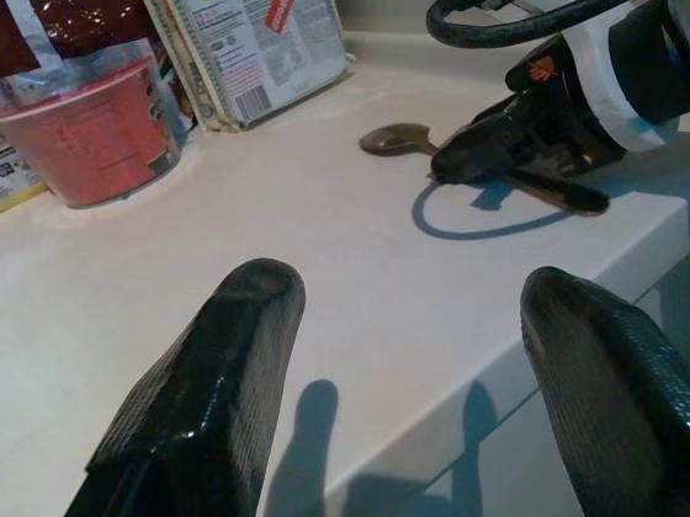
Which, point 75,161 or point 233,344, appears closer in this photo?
point 233,344

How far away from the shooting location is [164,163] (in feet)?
1.32

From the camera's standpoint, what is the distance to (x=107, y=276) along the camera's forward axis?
11.72 inches

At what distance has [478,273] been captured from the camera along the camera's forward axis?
20.5cm

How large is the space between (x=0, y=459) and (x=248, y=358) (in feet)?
0.62

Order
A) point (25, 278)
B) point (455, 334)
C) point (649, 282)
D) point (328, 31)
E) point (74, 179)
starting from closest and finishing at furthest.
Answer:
point (455, 334) < point (649, 282) < point (25, 278) < point (74, 179) < point (328, 31)

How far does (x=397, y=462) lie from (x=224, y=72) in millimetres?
345

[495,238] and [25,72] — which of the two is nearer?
[495,238]

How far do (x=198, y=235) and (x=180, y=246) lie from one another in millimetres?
13

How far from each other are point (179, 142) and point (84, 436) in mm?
322

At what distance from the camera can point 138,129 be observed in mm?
378

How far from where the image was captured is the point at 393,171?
29.8 cm

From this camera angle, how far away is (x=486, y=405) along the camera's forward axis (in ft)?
0.58

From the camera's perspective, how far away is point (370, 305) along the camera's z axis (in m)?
0.21

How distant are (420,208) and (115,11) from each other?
1.103 feet

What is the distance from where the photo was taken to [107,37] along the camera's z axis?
1.389 feet

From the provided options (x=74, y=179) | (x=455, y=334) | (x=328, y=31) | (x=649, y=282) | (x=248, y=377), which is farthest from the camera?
(x=328, y=31)

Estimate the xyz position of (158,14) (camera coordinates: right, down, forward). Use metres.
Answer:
(-0.154, -0.202, 0.412)

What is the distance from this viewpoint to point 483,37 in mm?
133

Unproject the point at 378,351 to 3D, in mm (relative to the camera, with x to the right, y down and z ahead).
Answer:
(13, 35, 188)

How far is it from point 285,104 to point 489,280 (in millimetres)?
305

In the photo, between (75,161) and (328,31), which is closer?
(75,161)

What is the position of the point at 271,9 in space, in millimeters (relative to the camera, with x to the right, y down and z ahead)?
(-60, -206, 409)
